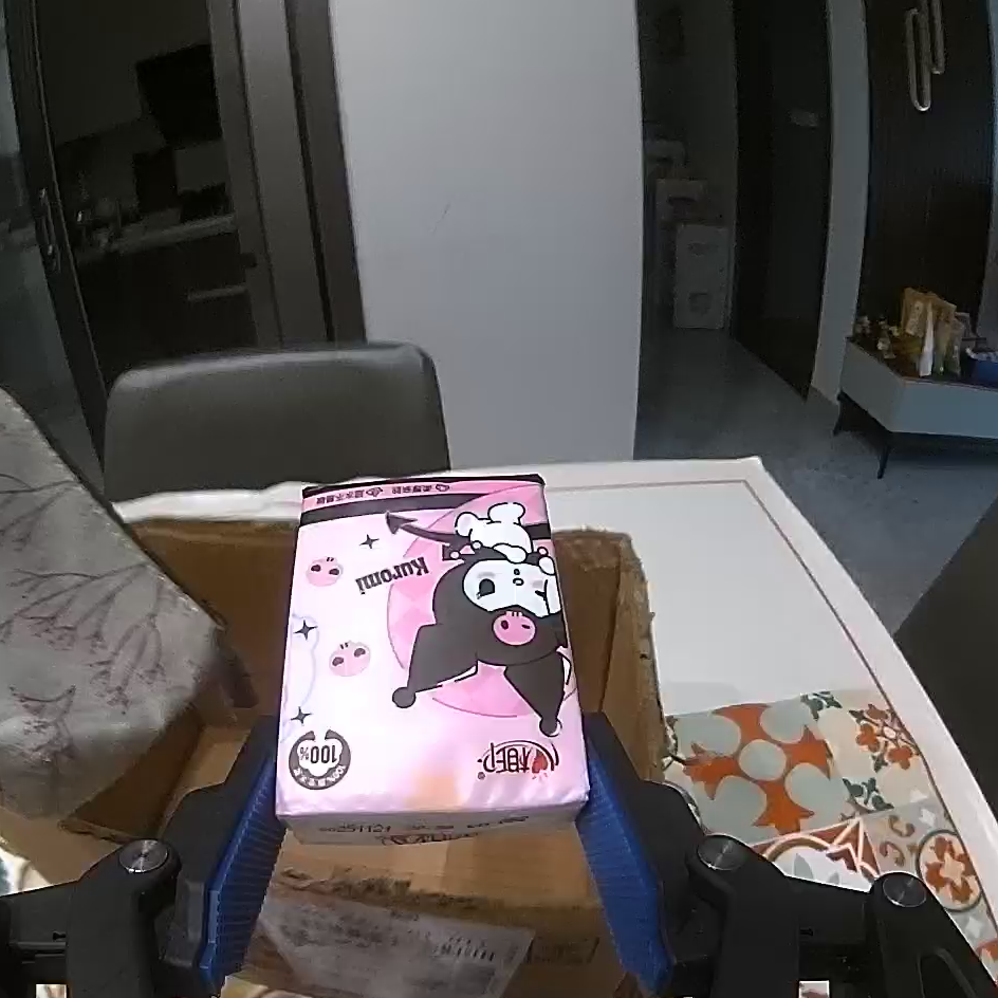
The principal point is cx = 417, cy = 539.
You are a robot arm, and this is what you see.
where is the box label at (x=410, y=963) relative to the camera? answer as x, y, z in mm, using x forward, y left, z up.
[161, 5, -116]
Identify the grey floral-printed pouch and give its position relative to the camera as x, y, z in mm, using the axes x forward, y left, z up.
[115, 87, -15]
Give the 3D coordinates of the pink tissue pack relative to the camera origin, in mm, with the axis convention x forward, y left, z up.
[104, 0, -24]
